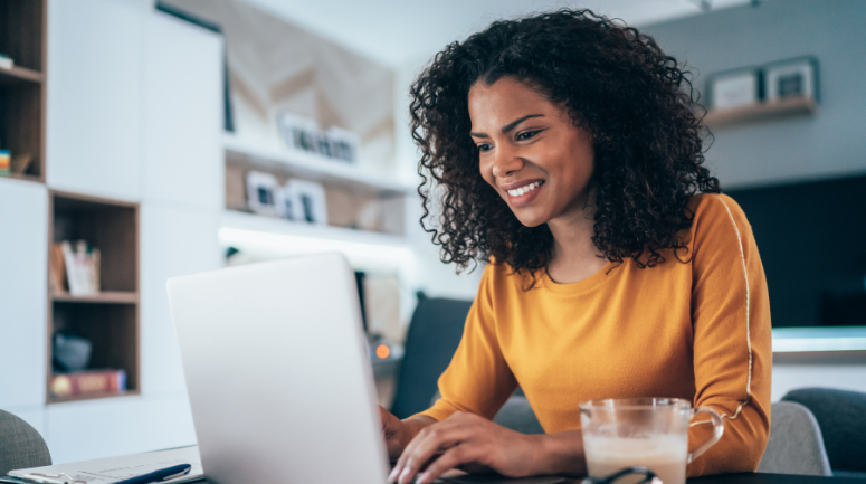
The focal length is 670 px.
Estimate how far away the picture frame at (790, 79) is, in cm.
375.0
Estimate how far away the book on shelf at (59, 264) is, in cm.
246.1
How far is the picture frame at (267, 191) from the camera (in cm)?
364.8
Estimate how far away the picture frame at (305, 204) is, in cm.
385.7
